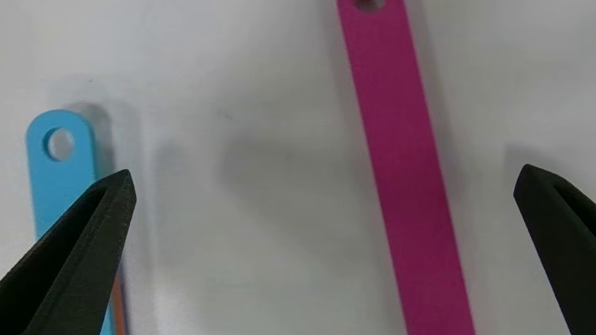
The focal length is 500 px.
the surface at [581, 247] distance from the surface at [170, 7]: 12 cm
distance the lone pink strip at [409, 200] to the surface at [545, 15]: 6 cm
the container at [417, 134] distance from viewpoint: Not in view
